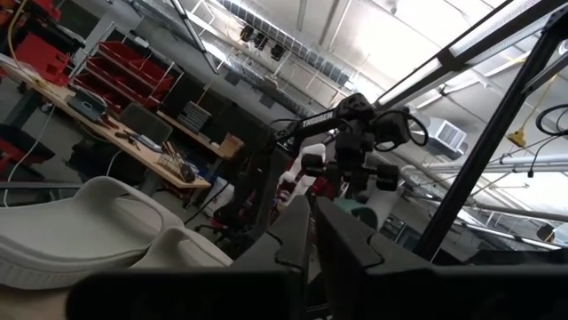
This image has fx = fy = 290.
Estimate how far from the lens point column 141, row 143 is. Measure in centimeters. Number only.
227.9
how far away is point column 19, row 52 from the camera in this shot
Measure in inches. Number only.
82.8
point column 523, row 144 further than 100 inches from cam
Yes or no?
no
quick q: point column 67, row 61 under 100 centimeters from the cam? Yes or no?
no
